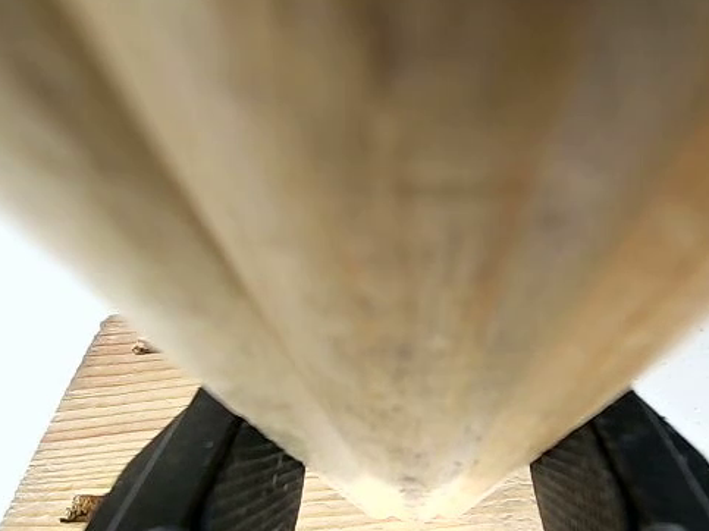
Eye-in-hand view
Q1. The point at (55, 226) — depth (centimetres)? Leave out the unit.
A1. 4.7

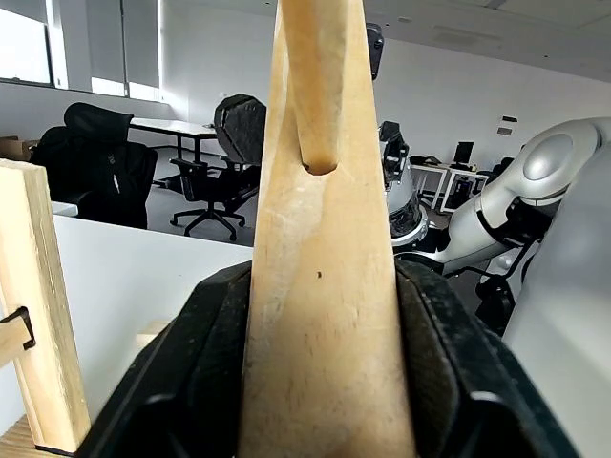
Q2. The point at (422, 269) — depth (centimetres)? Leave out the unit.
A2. 7.7

